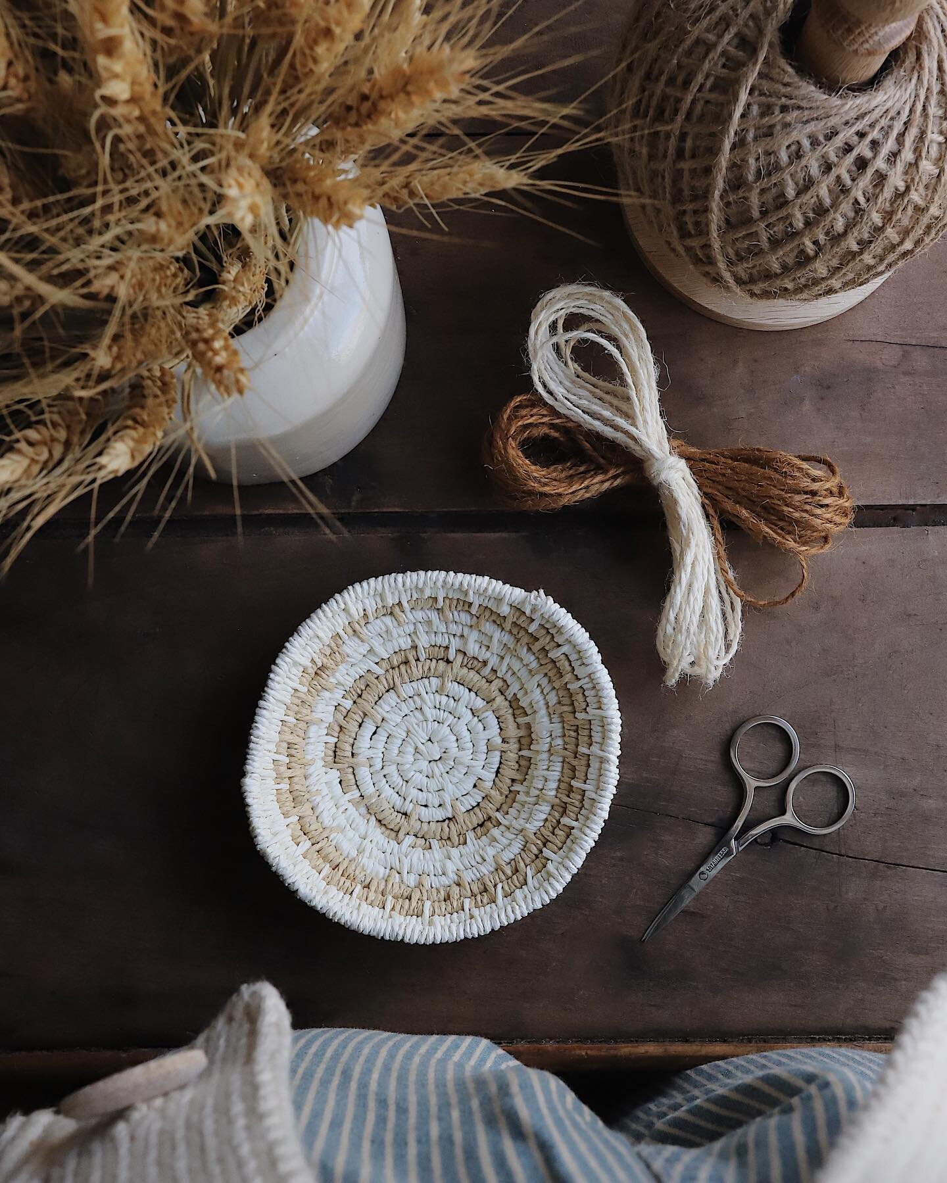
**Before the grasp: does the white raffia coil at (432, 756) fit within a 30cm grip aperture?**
Yep

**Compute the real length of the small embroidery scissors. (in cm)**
About 9.3cm

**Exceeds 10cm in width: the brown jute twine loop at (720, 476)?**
Nope

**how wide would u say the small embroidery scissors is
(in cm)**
About 4.6cm

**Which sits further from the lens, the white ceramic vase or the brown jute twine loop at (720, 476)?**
The brown jute twine loop

